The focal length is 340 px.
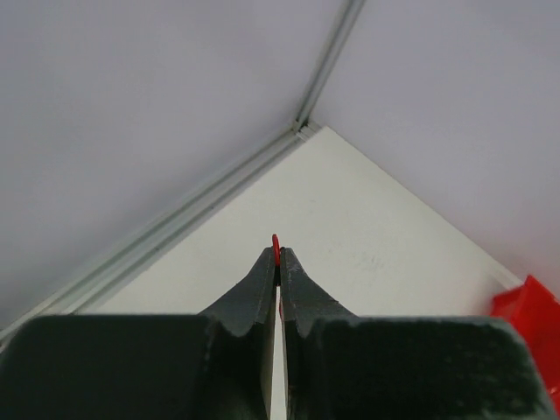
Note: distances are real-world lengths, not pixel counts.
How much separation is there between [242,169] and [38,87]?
447mm

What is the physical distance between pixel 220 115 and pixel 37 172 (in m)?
0.277

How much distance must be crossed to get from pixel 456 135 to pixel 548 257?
30.6 cm

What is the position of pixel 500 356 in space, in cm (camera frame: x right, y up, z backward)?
(2.0, -1.3, -3.1)

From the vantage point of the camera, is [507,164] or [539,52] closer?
[539,52]

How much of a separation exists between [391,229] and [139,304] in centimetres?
47.7

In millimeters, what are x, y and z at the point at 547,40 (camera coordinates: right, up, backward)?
(378, 249, -485)

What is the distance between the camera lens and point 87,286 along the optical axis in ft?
1.634

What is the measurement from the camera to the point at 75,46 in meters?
0.272

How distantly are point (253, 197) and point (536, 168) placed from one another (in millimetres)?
499

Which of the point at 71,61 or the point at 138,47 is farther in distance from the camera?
the point at 138,47

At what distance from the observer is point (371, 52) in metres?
0.642

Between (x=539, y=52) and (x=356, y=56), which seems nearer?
(x=539, y=52)

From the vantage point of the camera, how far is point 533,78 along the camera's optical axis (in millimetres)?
519

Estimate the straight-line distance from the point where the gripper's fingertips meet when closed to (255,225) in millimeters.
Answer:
459

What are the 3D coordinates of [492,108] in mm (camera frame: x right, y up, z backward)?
(355, 182, -575)

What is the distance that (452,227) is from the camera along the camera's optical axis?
73.7 centimetres

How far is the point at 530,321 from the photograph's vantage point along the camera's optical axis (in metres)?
0.648

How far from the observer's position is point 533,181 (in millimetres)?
603

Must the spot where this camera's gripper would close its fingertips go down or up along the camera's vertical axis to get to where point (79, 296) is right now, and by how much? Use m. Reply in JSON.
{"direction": "down", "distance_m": 0.098}

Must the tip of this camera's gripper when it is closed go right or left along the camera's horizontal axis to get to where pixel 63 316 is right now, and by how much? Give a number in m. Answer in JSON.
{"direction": "left", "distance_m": 0.020}

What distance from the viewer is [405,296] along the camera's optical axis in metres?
0.612

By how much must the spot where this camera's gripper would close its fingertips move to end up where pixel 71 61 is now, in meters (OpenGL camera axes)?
(-0.171, 0.143, -0.128)

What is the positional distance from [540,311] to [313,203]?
0.472 metres

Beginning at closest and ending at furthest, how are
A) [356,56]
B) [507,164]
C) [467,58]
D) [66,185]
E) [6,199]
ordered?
[6,199] < [66,185] < [467,58] < [507,164] < [356,56]

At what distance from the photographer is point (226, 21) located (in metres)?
0.395

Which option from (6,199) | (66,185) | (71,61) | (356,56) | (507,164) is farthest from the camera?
(356,56)
